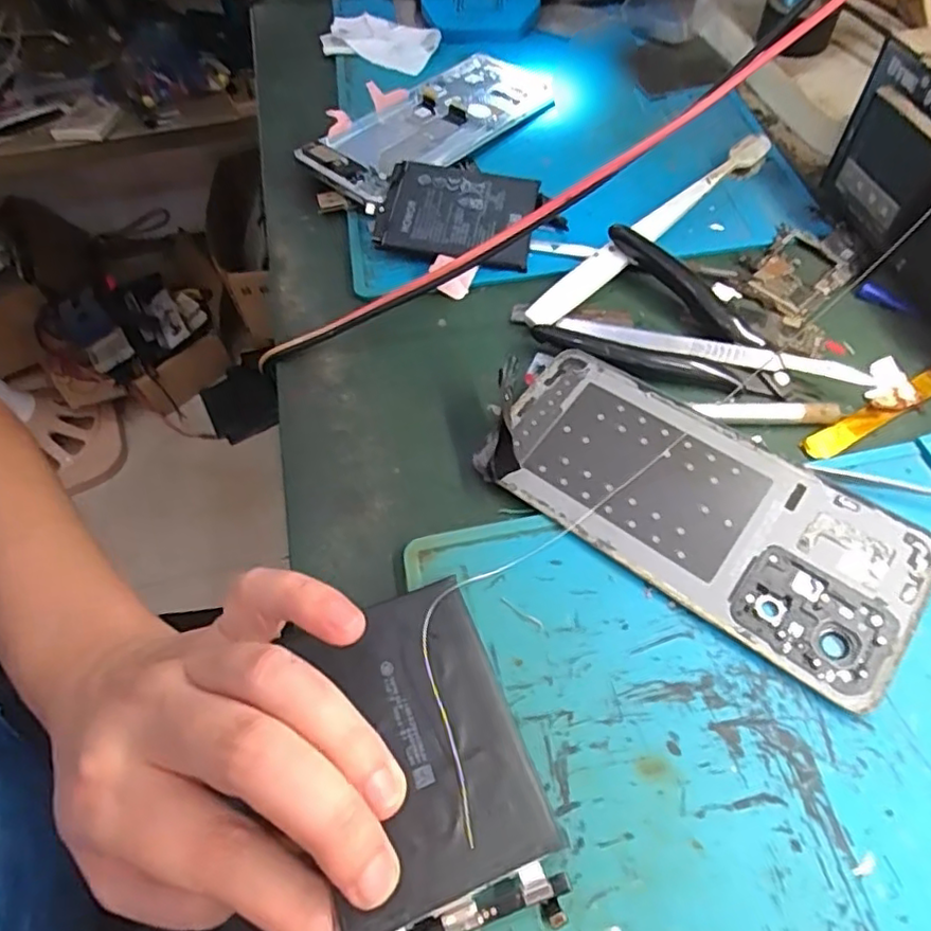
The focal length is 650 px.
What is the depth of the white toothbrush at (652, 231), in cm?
32.7
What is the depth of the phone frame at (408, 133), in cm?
39.6
